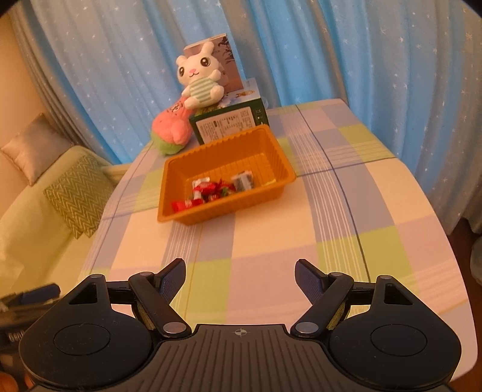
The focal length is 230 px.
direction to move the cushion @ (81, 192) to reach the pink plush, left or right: right
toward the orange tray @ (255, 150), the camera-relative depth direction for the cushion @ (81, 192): closer
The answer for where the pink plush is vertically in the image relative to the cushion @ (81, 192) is up.
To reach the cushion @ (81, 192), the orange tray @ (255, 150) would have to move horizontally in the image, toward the left.
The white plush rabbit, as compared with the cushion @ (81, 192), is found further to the right in the image.
